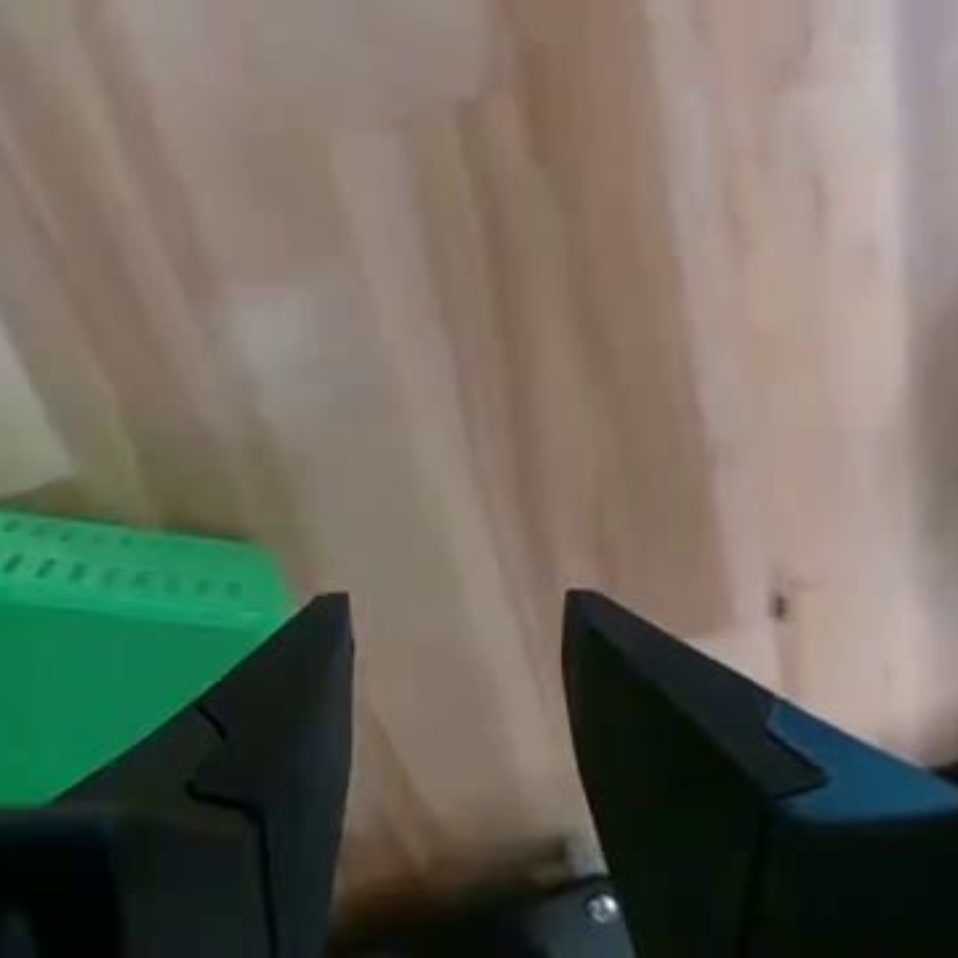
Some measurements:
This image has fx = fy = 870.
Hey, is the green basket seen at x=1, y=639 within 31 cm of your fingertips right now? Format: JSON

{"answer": true}

